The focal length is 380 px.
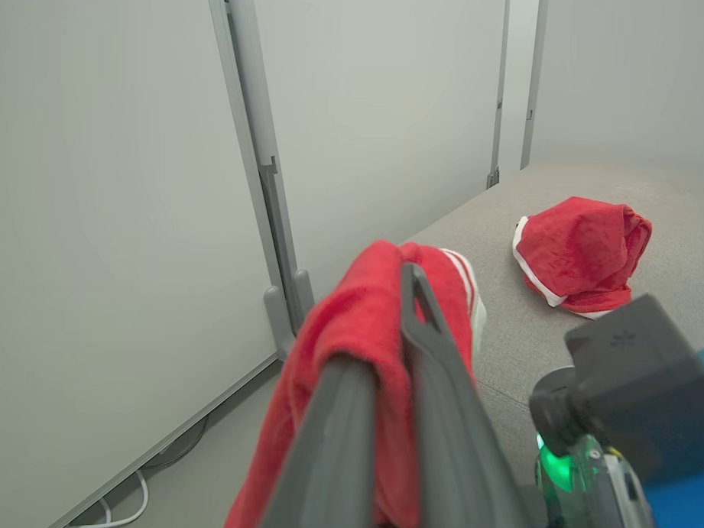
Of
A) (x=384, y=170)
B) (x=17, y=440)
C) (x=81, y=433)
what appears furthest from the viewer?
(x=384, y=170)

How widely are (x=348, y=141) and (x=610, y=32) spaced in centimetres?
96.8

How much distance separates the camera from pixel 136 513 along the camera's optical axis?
26.93 inches

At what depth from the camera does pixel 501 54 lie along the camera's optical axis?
1317mm

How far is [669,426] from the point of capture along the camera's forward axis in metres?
0.074

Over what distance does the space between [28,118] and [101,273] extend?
21.5cm

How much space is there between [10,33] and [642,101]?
4.903ft

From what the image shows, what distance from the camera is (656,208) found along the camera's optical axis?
0.679 metres

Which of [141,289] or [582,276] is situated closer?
[582,276]

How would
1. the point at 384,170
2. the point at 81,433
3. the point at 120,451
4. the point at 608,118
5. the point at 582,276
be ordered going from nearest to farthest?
the point at 582,276
the point at 81,433
the point at 120,451
the point at 384,170
the point at 608,118

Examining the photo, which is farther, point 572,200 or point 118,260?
point 118,260

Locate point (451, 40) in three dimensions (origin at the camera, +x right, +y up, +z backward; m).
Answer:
(0.294, 0.668, -1.051)

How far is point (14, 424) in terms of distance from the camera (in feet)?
1.775

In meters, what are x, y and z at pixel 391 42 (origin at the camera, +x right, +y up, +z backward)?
(0.095, 0.536, -0.871)

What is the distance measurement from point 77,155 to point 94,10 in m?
0.181

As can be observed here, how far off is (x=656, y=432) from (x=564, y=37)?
1.499 meters

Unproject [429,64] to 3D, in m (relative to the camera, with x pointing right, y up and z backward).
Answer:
(0.215, 0.559, -1.001)

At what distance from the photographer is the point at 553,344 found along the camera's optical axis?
0.408m

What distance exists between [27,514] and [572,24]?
1.754 m

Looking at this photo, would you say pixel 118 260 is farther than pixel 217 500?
No

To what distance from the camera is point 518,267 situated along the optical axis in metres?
0.537

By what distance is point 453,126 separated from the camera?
1.199m

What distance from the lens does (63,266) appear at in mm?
535
